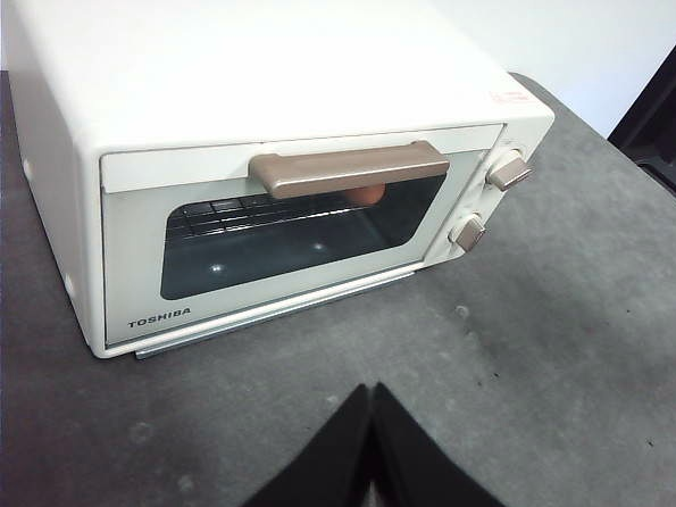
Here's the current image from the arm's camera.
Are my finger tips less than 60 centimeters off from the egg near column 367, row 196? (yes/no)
yes
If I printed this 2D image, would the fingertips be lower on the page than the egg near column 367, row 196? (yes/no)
yes
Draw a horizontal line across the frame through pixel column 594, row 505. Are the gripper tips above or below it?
above
